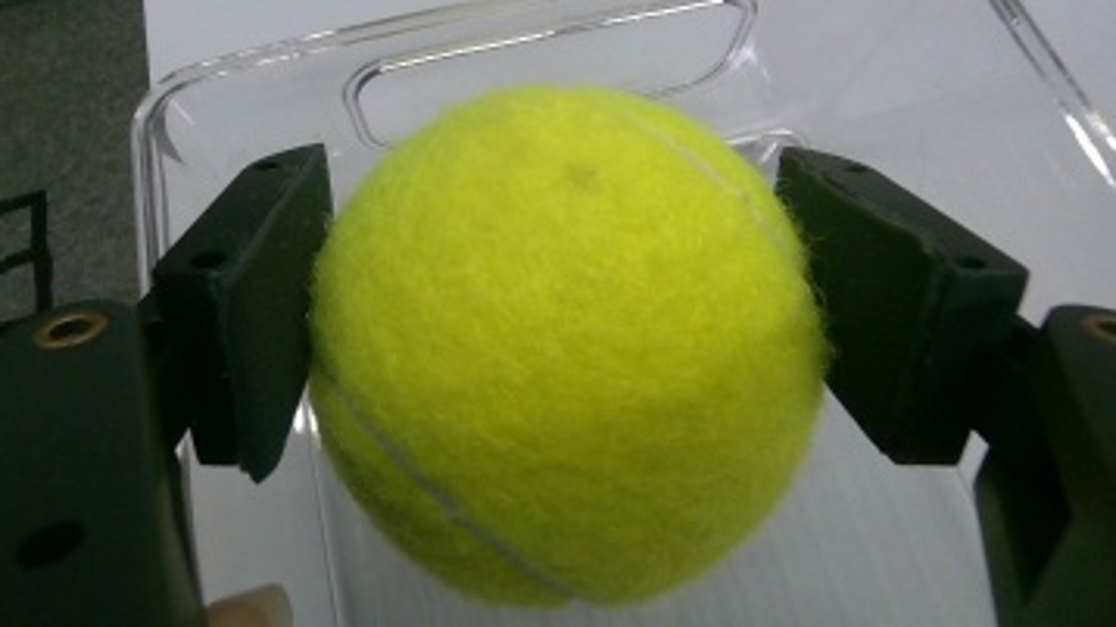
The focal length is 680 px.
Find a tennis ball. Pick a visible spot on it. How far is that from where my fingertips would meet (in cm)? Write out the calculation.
Where the fingertips would meet: at (537, 223), depth ≈ 10.8 cm
Tennis ball: at (568, 341), depth ≈ 7.6 cm
Forward = object depth - fingertip depth = 7.6 - 10.8 = -3.2 cm
Right of the fingertips ≈ 0.2 cm
Down from the fingertips ≈ 1.5 cm
Straight-line distance = √(forward² + right² + down²) = √((-3.2)² + 0.2² + 1.5²) = 3.5 cm
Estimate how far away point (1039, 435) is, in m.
0.07
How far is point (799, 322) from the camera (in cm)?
8.7
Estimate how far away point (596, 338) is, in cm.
7.7
